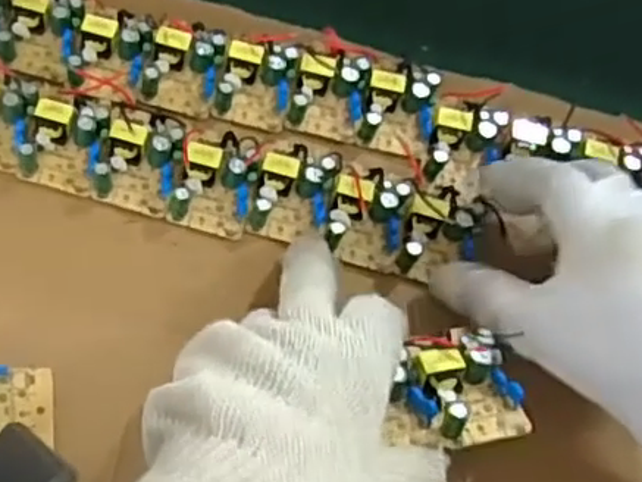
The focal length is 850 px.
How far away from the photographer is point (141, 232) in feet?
1.222

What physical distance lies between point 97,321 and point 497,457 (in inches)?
6.98

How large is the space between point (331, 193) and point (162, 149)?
7.9 cm

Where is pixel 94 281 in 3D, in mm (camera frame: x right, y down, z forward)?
(-98, 17, 360)

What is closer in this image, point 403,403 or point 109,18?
point 403,403

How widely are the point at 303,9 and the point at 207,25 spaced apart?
472 millimetres

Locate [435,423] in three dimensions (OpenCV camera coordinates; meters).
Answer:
(0.042, 0.070, 0.334)

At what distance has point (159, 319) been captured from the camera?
1.189ft

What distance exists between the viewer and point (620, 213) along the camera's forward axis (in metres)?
0.348

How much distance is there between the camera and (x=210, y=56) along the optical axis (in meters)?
0.411

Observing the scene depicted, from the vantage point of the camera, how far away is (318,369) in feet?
0.957

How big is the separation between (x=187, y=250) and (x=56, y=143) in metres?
0.078

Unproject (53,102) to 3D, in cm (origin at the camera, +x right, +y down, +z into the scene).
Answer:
(-12.0, -6.3, 37.4)

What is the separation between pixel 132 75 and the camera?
1.319 ft

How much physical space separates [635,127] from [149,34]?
238 millimetres

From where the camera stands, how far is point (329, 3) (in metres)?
0.876

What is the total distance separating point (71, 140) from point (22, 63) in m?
0.050

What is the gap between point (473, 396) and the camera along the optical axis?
13.64 inches

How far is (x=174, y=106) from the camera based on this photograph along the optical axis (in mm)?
405
